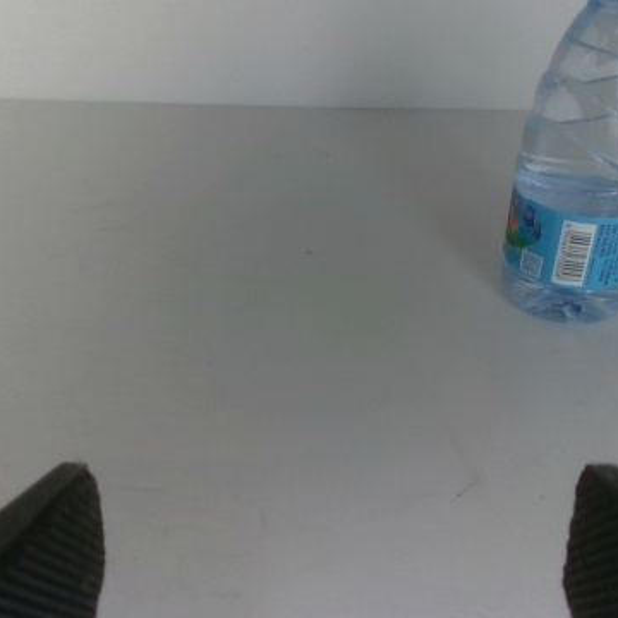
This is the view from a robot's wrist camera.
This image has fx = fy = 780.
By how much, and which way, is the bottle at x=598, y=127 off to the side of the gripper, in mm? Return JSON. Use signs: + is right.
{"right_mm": 118}
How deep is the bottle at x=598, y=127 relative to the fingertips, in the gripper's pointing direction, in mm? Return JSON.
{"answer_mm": 233}
